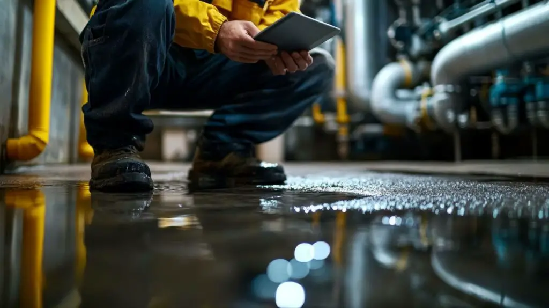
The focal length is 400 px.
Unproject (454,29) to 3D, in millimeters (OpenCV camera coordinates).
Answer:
(848, -586, 1898)

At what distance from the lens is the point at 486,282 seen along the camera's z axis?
10.2 inches

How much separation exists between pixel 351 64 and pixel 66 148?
1820 mm

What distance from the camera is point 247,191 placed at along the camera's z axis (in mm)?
743

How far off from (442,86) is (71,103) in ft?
6.06

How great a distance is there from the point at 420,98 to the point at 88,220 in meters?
2.21

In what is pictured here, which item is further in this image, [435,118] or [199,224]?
[435,118]

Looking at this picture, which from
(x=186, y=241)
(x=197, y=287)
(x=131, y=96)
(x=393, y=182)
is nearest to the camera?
(x=197, y=287)

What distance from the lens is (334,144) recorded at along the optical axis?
3.19 m

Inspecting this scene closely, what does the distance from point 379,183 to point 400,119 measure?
171 centimetres

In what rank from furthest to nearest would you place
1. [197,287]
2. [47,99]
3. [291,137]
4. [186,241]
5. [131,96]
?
[291,137], [47,99], [131,96], [186,241], [197,287]

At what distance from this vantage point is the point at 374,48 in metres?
2.82

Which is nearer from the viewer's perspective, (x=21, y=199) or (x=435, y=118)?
(x=21, y=199)

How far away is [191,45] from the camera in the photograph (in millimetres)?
880

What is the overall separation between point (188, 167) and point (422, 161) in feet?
5.11

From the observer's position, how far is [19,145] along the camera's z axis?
1.19m

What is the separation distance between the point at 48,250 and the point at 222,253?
0.15 metres

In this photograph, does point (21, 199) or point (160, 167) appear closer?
point (21, 199)

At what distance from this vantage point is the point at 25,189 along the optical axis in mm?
789

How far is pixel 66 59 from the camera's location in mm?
1893

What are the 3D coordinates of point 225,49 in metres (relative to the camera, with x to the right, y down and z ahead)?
(-0.10, -0.22, 0.83)

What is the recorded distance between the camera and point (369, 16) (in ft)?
9.06

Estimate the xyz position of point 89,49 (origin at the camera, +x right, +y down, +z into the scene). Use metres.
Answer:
(-0.35, -0.20, 0.77)
